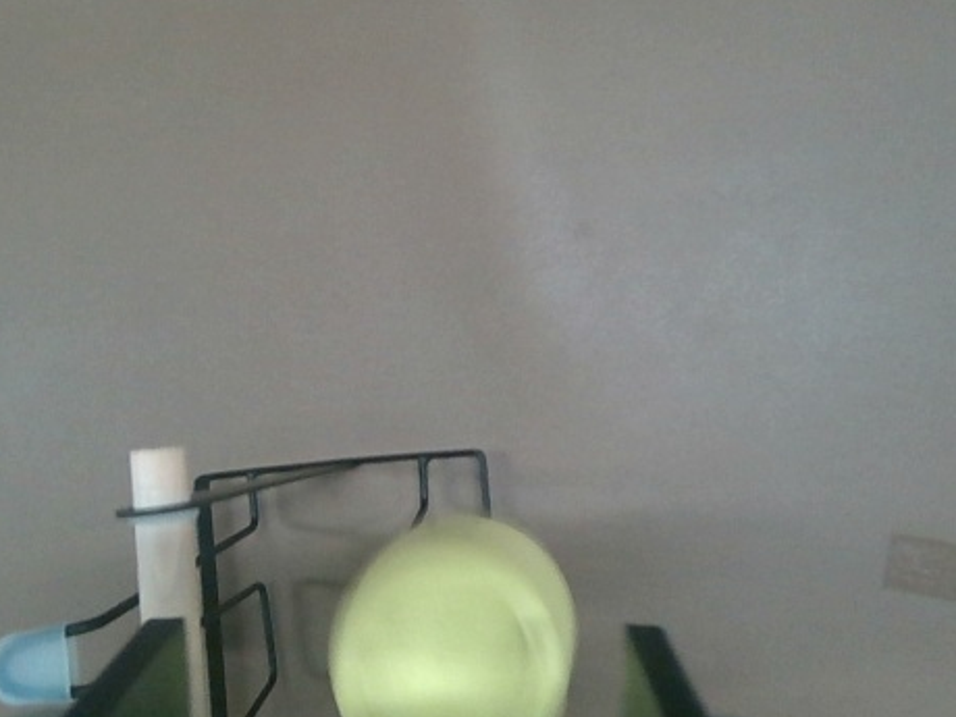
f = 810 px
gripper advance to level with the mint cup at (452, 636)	39 mm.
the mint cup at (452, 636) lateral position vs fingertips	8 mm to the right.
